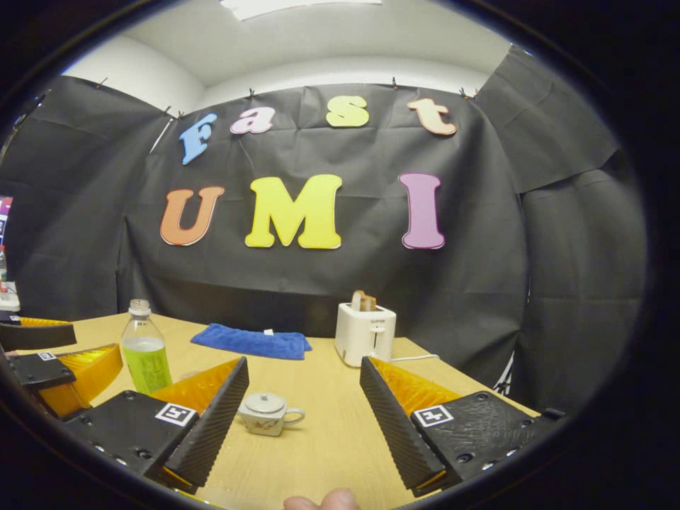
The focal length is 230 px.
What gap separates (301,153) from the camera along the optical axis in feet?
2.808

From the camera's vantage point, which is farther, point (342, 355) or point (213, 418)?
point (342, 355)

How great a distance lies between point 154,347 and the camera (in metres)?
0.188

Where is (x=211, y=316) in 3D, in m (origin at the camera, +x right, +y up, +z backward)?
(-0.502, -0.280, -0.754)

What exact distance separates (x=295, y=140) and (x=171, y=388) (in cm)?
104.1

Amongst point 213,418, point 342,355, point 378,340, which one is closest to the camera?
point 213,418

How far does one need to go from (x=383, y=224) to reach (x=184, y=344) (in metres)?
0.780

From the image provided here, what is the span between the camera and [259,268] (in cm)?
78.0

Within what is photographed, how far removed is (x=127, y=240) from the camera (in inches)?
30.58

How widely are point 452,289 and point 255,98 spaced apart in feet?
4.934

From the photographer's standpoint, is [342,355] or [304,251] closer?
[342,355]

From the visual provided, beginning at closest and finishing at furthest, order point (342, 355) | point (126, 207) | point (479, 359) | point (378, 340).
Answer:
point (378, 340)
point (342, 355)
point (479, 359)
point (126, 207)

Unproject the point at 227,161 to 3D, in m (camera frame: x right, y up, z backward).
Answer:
(-0.511, 0.505, -0.874)

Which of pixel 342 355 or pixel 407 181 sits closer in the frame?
pixel 342 355

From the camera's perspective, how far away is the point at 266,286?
2.516 feet

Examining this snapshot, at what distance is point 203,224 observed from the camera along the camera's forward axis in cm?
81.6

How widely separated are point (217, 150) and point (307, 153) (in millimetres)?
481

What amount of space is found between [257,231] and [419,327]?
735mm

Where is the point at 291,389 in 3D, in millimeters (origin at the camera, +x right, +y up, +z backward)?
(-88, -311, -373)

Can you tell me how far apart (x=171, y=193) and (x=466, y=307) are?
1.415 m

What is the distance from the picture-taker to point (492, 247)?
2.309 ft

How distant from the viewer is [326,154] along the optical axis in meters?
0.848

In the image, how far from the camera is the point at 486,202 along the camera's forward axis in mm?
724
